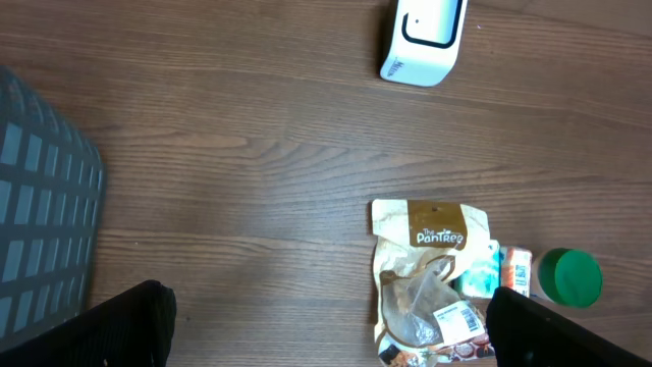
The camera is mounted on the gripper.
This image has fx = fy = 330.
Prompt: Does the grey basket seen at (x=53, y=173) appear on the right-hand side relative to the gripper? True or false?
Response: false

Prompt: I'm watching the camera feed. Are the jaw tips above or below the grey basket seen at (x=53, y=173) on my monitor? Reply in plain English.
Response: In the photo, the jaw tips are below the grey basket seen at (x=53, y=173).

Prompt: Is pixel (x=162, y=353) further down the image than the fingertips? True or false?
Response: True.

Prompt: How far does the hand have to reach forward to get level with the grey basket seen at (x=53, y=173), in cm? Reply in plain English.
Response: Depth-wise, along the approach, the grey basket seen at (x=53, y=173) lies in front of the fingers by 16.2 centimetres.

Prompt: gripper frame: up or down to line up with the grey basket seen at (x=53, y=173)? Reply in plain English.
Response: To aim directly at the grey basket seen at (x=53, y=173), the end effector must shift, in its own frame, down.

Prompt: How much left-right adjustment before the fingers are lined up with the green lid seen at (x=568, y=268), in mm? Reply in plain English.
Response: The left-right offset of the green lid seen at (x=568, y=268) with respect to the end effector is 280 millimetres right.

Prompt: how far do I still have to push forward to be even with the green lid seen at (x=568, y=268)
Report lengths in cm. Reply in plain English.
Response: The approach-axis offset between the TCP and the green lid seen at (x=568, y=268) is 22.8 centimetres.

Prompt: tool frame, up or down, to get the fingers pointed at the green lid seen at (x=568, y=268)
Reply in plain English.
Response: For pointing at the green lid seen at (x=568, y=268), the required vertical shift in gripper coordinates is down.

